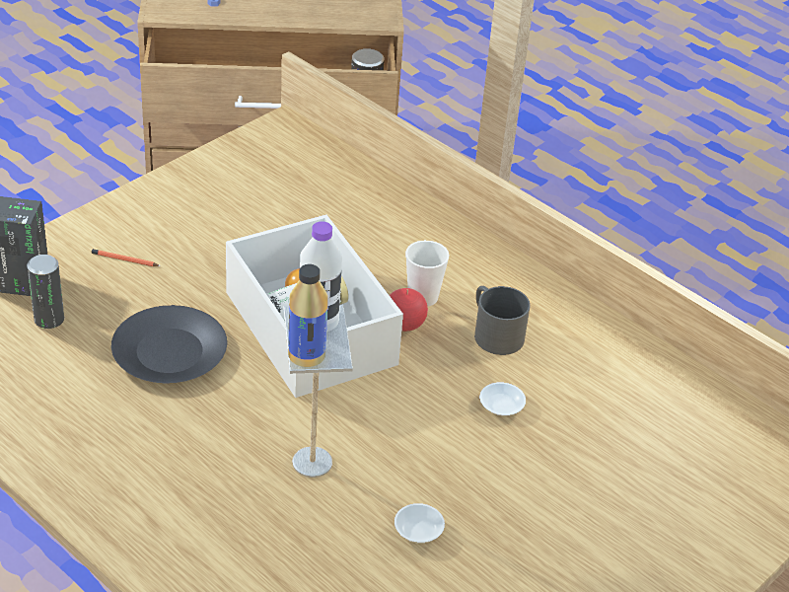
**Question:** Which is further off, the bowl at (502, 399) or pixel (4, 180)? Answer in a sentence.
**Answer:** When the bowl at (502, 399) and pixel (4, 180) are compared by camera distance, the farther is pixel (4, 180).

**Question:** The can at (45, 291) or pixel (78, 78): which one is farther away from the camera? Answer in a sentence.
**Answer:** Checking the can at (45, 291) against pixel (78, 78), the farther from the camera turns out to be pixel (78, 78).

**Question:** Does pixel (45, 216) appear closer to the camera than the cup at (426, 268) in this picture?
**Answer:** no

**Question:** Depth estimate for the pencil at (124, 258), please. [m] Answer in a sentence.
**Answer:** The pencil at (124, 258) sits 2.82 m from the camera.

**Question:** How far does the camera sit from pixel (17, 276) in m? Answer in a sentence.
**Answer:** From the look of it, pixel (17, 276) is 2.70 m from the camera.

